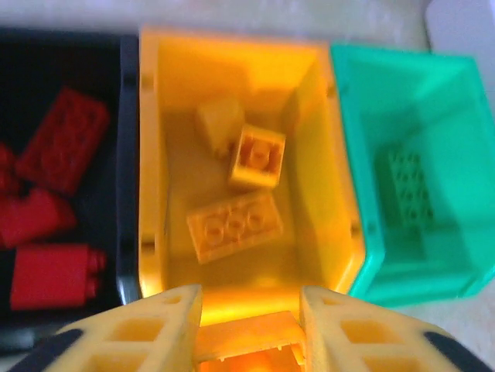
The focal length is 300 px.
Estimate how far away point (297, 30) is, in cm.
29.6
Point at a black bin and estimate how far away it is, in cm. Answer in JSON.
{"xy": [128, 194], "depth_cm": 15.3}
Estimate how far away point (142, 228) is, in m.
0.150
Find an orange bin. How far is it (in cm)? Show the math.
Position in the image: (151, 155)
Opposite edges: (139, 176), (351, 178)
Size in the image = √((351 − 139)² + (178 − 176)²) = 212 px
Physical size ≈ 12.0 cm
Depth = focal length × physical size / size in the image = 300 × 12.0 / 212 = 17.0 cm
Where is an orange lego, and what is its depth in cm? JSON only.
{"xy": [247, 341], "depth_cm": 7.5}
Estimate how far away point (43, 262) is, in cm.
17.7
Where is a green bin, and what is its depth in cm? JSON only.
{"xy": [352, 155], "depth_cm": 18.5}
